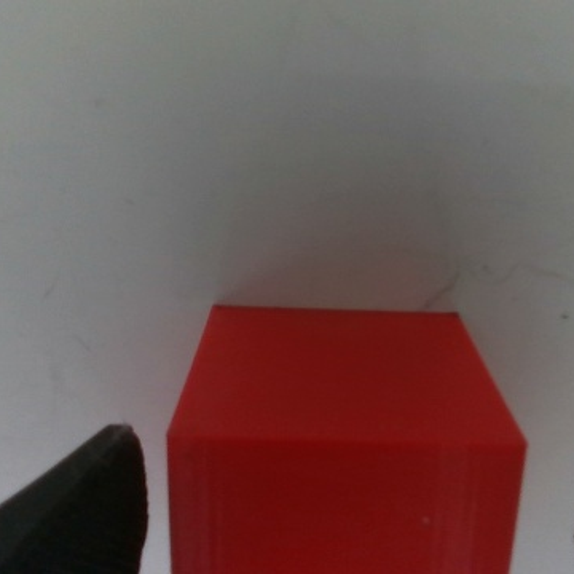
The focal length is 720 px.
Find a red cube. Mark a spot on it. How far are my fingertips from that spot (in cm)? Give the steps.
Where the fingertips would meet: pixel (367, 478), depth ~ 11.9 cm
Red cube: pixel (346, 440), depth ~ 10.0 cm
Forward = object depth - fingertip depth = 10.0 - 11.9 = -1.9 cm
Right of the fingertips ~ -0.4 cm
Down from the fingertips ~ -1.0 cm
Total distance = sqrt(forward**2 + right**2 + down**2) = sqrt((-1.9)**2 + (-0.4)**2 + (-1.0)**2) = 2.2 cm
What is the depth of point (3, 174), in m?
0.135
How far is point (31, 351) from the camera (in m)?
0.144
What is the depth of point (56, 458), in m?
0.151
